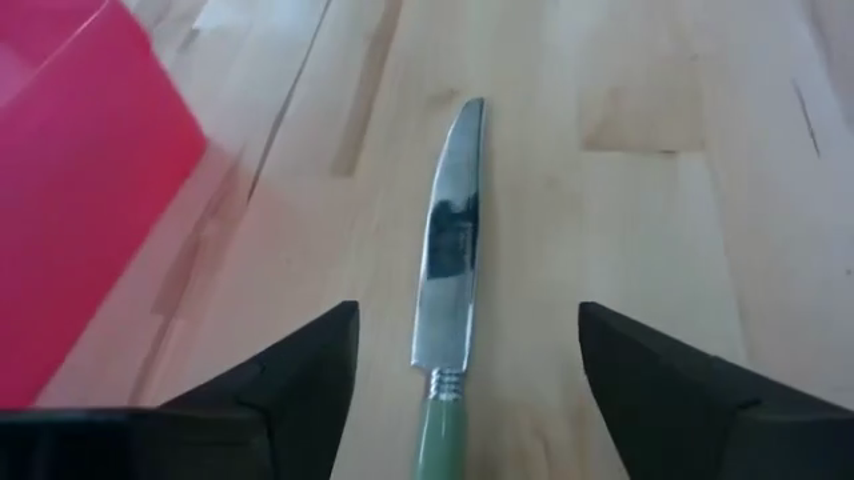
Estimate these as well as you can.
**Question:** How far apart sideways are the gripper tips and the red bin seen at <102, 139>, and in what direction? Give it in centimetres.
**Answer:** From here, 12.6 cm to the left.

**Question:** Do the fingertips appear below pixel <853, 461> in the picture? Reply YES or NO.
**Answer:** NO.

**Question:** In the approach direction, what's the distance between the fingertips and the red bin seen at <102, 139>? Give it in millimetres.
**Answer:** Something like 57 mm.

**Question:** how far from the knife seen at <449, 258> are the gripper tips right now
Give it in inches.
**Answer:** 1.5 in.

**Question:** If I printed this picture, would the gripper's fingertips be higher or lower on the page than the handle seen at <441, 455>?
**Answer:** The gripper's fingertips are higher in the picture.

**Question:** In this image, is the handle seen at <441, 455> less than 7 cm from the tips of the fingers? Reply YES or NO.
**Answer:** YES.

